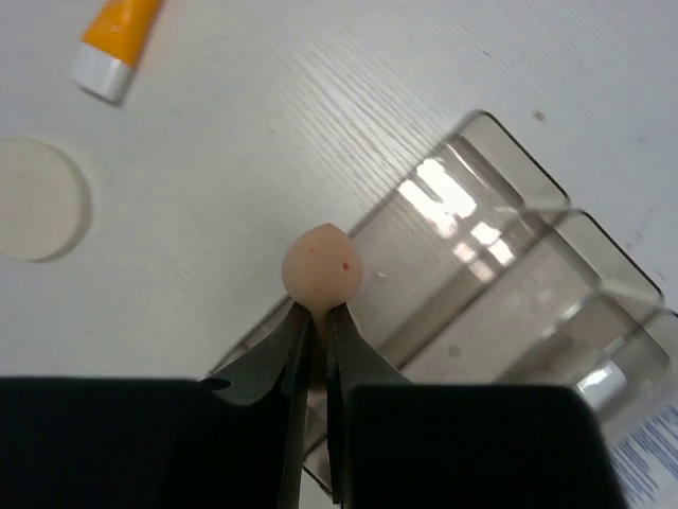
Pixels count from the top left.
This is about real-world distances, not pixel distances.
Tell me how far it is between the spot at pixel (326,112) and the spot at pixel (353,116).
That's roughly 1.9 centimeters.
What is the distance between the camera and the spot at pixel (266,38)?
Looks like 28.6 centimeters.
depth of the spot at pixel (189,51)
Looks like 28.9 centimeters.
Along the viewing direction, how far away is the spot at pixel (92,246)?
Approximately 30.9 centimeters.
